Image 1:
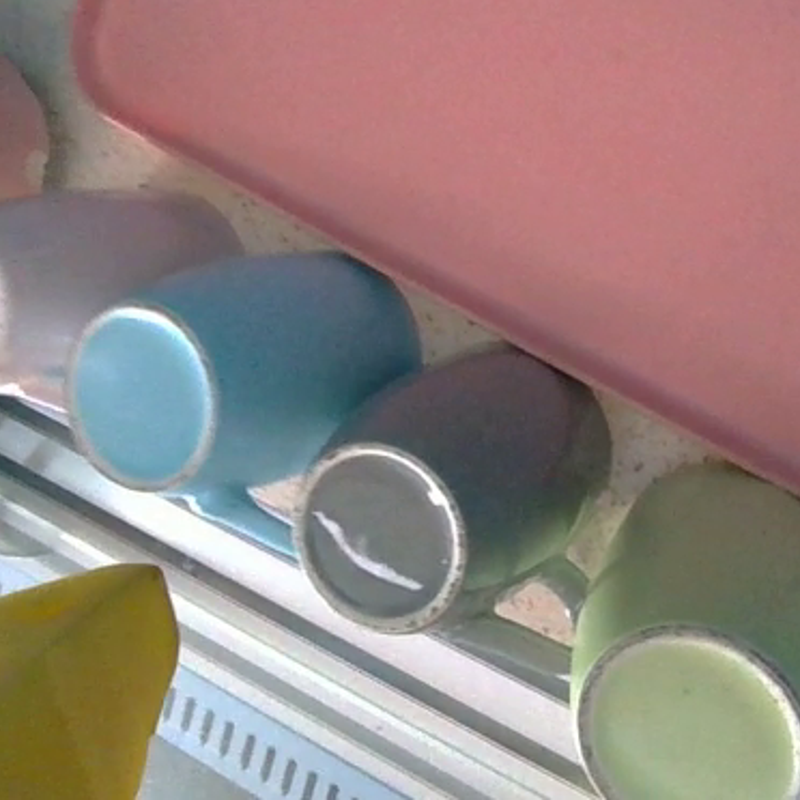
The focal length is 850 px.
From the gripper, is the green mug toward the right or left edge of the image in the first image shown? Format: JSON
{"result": "right"}
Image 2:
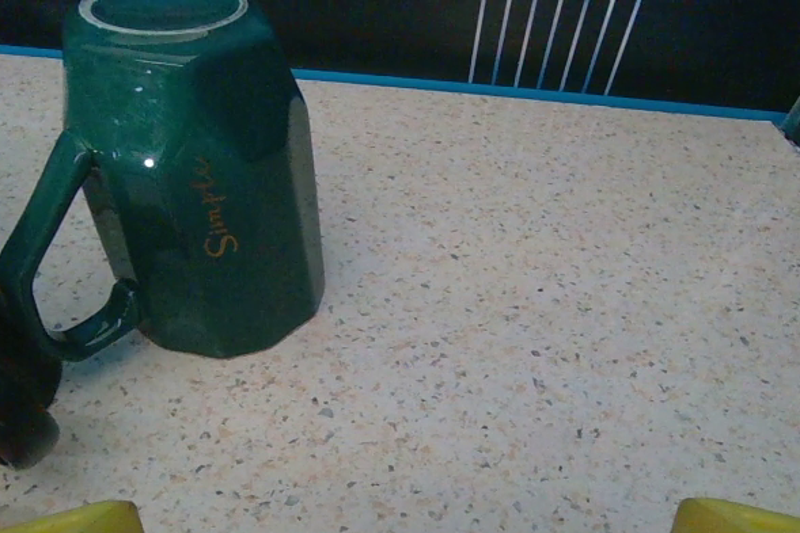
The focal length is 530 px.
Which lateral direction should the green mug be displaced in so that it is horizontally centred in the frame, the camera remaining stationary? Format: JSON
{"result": "right"}
